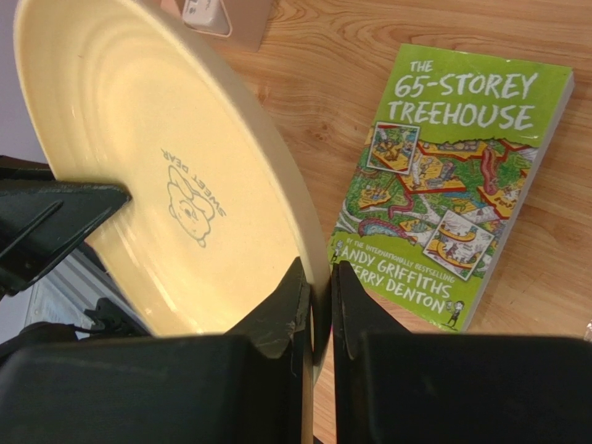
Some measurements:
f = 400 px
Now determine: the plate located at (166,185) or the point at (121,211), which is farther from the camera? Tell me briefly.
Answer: Looks like the point at (121,211).
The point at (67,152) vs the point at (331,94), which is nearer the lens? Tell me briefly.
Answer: That would be the point at (67,152).
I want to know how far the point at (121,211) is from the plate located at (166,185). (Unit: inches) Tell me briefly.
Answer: It's about 2.2 inches.
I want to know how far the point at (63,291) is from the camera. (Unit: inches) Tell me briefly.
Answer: It's roughly 26.5 inches from the lens.
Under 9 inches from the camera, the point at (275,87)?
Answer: nope
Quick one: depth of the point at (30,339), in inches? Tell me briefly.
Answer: Depth: 17.4 inches.
